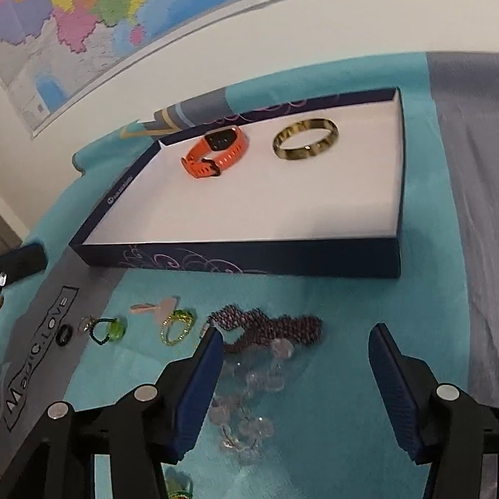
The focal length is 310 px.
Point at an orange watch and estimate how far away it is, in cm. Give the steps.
Position in the image: (235, 149)
Opposite edges: (187, 174), (243, 131)
Size in the image = sqrt((243 - 187)^2 + (174 - 131)^2) = 71 px
Actual size ≈ 6.9 cm
Depth = focal length * actual size / size in the image = 310 * 6.9 / 71 = 30.1 cm
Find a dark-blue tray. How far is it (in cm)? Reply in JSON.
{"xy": [240, 256], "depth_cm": 17.7}
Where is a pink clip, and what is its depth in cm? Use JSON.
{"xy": [158, 310], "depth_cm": 19.8}
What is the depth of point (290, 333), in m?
0.15
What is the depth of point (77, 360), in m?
0.19
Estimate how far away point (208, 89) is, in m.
0.39
